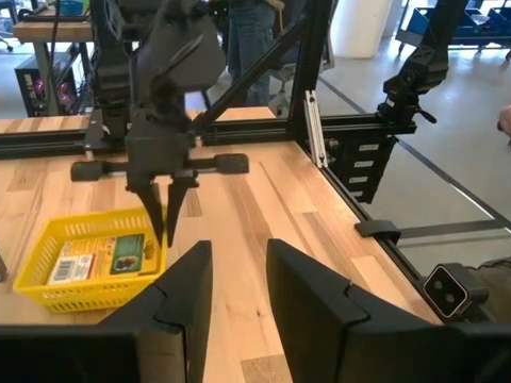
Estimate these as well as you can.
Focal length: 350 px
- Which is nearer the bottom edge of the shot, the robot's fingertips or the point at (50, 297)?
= the point at (50, 297)
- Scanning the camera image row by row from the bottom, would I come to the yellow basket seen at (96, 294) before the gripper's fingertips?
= yes
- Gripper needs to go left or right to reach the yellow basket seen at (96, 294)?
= left
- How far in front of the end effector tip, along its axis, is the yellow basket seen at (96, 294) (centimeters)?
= 20.3
